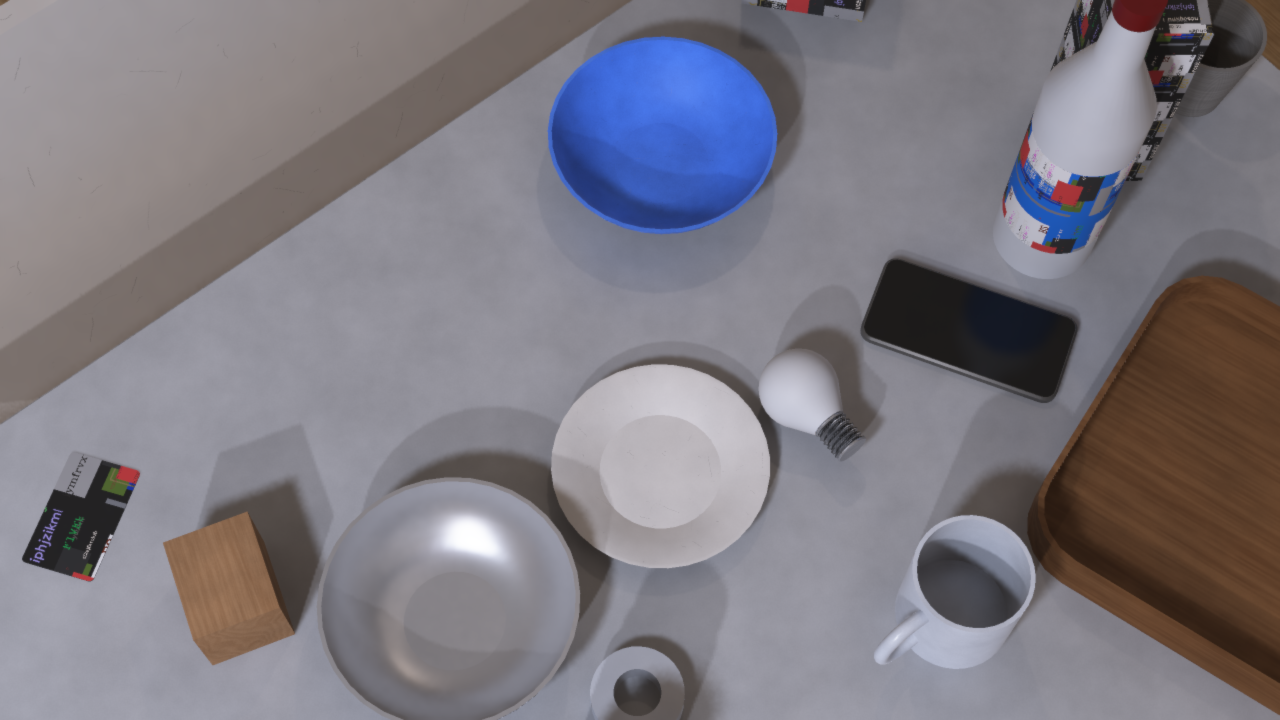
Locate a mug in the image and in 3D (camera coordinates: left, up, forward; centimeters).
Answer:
[962, 589], at (-22.3, -15.9, 126.5)

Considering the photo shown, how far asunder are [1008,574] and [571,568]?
295mm

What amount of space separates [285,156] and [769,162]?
437 mm

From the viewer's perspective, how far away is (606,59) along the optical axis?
140.1 centimetres

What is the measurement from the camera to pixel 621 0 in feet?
5.67

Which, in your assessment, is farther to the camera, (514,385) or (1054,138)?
(514,385)

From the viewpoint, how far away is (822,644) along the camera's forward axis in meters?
1.25

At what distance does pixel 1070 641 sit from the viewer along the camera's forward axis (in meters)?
1.25

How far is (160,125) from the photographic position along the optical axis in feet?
4.58

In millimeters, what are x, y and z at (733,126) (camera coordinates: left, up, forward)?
(-72, 180, 1408)

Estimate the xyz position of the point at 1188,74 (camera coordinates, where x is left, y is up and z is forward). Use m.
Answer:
(-0.382, 0.199, 1.275)

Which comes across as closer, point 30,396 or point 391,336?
point 391,336

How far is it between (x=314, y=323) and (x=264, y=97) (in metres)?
0.22

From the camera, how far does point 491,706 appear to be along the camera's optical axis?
1.21 m

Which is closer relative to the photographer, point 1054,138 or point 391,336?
point 1054,138

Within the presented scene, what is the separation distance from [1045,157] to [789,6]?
0.31m

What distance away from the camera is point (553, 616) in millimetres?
1239

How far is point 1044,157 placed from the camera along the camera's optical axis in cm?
124.4
